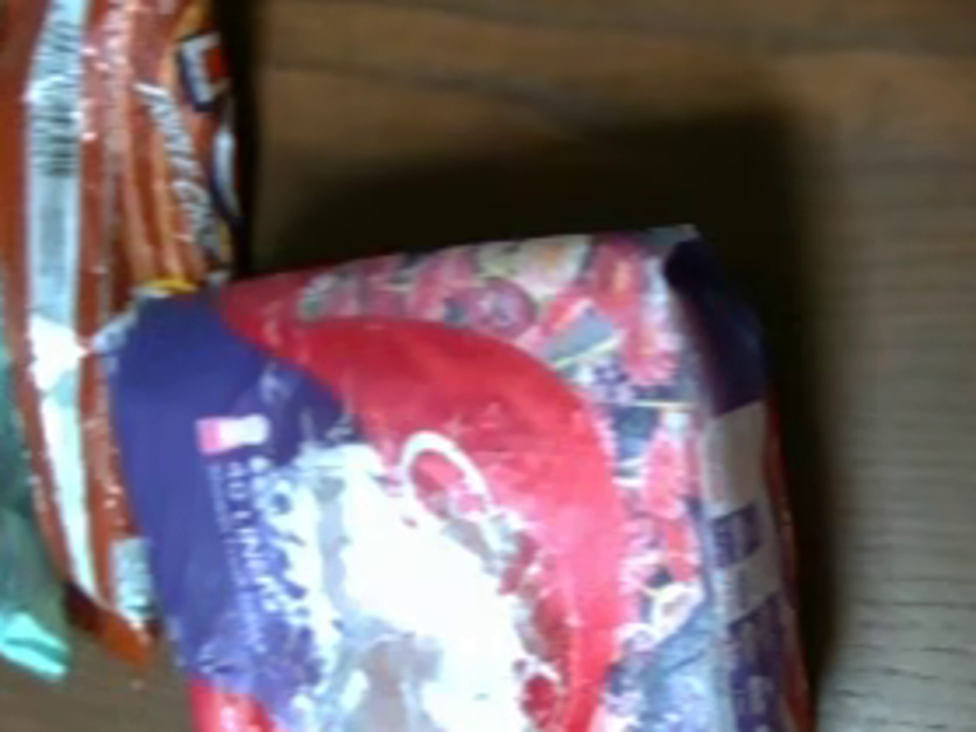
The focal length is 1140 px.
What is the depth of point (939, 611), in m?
0.235
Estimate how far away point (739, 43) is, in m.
0.216
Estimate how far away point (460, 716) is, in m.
0.206
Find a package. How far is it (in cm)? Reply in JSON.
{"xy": [446, 436], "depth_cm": 19.3}
